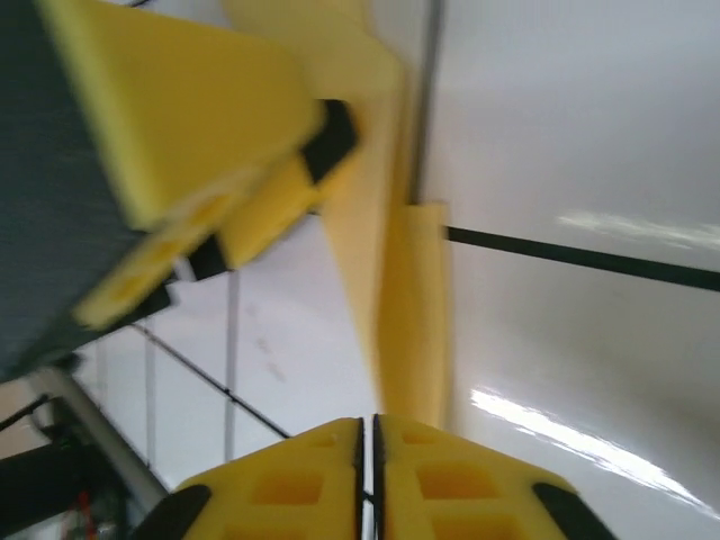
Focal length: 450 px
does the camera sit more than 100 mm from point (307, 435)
nope
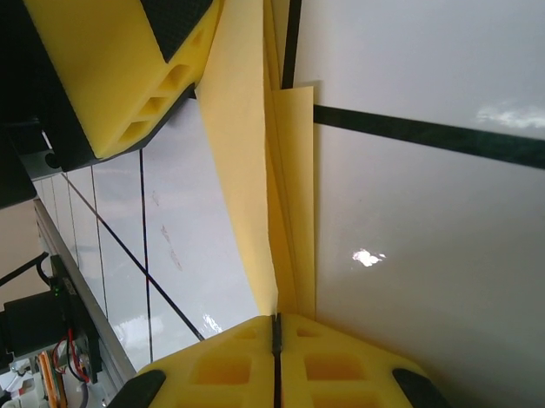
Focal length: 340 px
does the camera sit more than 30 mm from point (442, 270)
yep
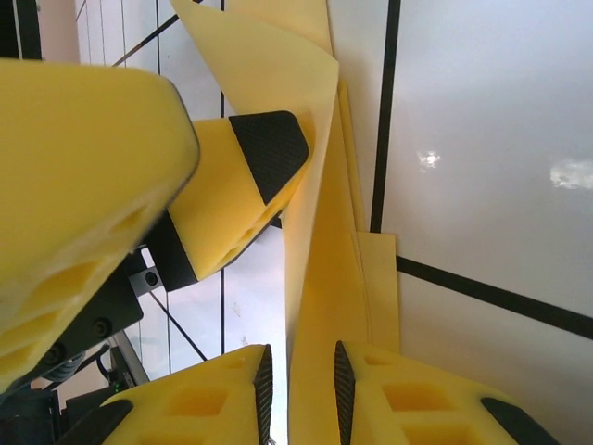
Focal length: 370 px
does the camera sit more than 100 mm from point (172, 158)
nope
